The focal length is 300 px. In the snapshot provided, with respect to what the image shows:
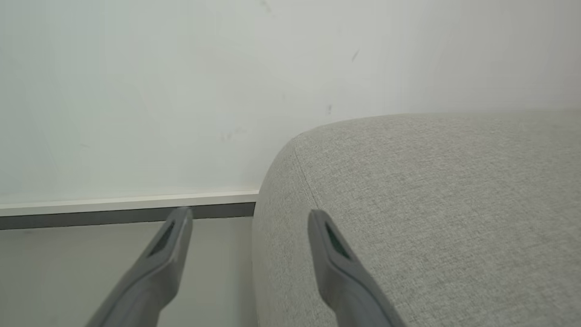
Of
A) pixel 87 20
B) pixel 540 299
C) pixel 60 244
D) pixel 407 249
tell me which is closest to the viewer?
pixel 540 299

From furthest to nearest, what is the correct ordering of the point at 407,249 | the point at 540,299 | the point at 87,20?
the point at 87,20, the point at 407,249, the point at 540,299

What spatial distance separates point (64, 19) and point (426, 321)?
0.588 meters

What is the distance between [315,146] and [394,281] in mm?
167

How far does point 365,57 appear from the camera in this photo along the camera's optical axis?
563 millimetres

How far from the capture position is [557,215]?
0.607ft

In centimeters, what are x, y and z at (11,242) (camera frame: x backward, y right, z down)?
(-54.3, -60.0, 16.5)

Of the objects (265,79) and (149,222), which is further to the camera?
(149,222)

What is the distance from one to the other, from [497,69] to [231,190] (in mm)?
576

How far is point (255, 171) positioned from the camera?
0.639 metres

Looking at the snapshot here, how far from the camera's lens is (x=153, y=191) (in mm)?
616

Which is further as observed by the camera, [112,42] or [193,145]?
[193,145]

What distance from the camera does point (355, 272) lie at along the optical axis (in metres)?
0.081

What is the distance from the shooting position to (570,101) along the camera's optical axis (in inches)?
27.39

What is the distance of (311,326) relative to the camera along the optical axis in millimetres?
177

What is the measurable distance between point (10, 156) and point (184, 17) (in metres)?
0.435

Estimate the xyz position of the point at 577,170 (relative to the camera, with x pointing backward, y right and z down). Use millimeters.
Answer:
(-222, 198, 5)

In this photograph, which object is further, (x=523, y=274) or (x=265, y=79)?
(x=265, y=79)

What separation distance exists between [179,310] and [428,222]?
0.445 m

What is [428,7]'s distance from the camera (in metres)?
0.541

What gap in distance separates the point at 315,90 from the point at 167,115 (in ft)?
0.919

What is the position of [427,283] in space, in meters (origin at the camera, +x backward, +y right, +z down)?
(-0.158, 0.072, 0.064)

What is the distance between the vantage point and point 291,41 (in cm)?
52.4
